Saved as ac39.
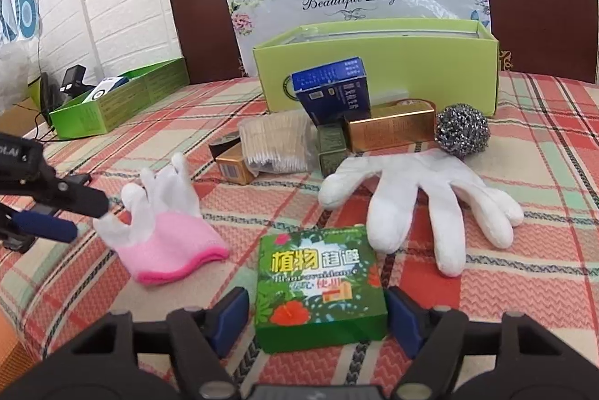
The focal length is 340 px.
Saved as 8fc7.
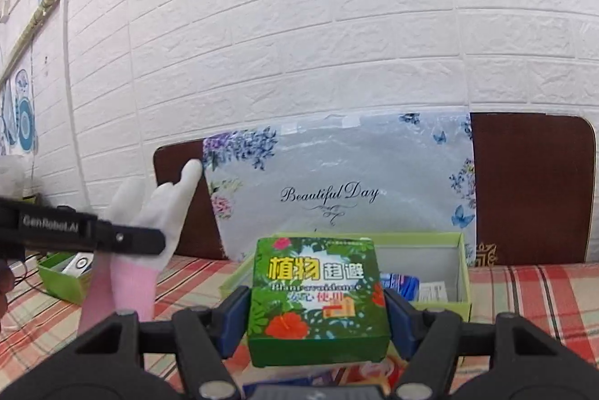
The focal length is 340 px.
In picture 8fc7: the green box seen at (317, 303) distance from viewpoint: 124 mm
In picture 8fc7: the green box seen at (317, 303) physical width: 52 mm
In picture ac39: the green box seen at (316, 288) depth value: 135 mm
